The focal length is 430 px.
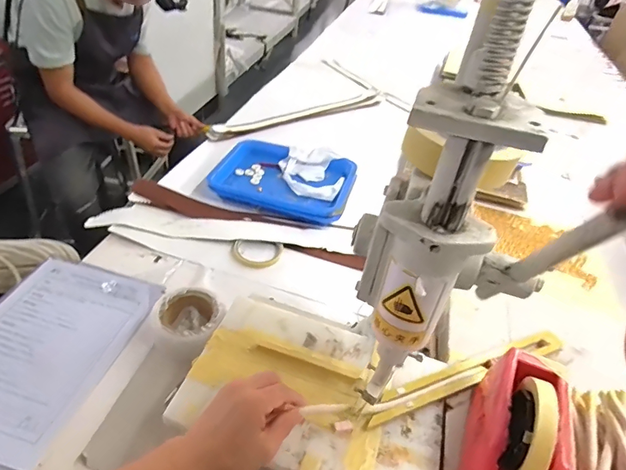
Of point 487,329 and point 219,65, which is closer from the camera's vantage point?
point 487,329

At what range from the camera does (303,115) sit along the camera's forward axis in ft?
3.720

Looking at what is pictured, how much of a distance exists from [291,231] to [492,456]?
1.611 ft

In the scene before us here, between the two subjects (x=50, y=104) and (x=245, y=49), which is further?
(x=245, y=49)

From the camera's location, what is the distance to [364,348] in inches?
22.35

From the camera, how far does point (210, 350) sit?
53.5 centimetres

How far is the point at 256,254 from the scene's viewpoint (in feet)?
2.491

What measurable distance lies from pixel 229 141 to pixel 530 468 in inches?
32.91

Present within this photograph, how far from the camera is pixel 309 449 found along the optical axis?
1.511 ft

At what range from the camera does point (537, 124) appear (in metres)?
0.286

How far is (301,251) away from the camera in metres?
0.772

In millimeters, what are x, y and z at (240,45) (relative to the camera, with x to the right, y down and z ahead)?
(-453, -1177, 2656)

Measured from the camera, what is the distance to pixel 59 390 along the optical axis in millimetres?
528

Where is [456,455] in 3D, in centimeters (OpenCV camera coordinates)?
(15.4, 23.7, 47.6)

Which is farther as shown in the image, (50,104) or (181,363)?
(50,104)

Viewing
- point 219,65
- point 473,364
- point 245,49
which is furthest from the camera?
point 245,49

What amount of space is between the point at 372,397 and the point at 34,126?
123.0 cm

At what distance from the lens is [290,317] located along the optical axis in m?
0.594

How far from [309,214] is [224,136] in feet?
1.072

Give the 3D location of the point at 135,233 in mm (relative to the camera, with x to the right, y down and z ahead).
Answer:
(-314, -3, 746)

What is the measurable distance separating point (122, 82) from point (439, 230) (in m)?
1.318

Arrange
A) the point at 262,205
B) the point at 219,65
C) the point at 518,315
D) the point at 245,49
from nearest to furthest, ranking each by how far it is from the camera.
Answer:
the point at 518,315 → the point at 262,205 → the point at 219,65 → the point at 245,49

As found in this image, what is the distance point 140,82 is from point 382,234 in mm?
1231
